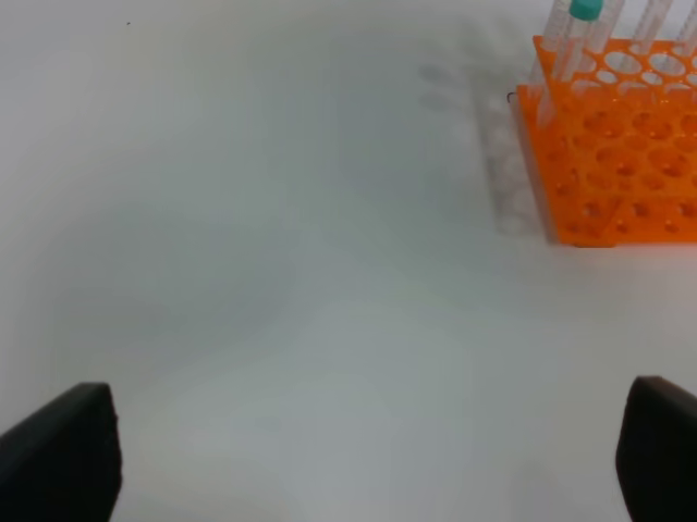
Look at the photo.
So how far away from us is the rack at (615, 163) in this picture?
Maybe 46.2 cm.
Looking at this photo, what's the depth of the spot at pixel (493, 97)?
Close to 57.7 cm.
does the camera sit more than 90 cm from the spot at pixel (662, 227)
no
distance from camera to the spot at pixel (19, 323)?
41.1 cm.
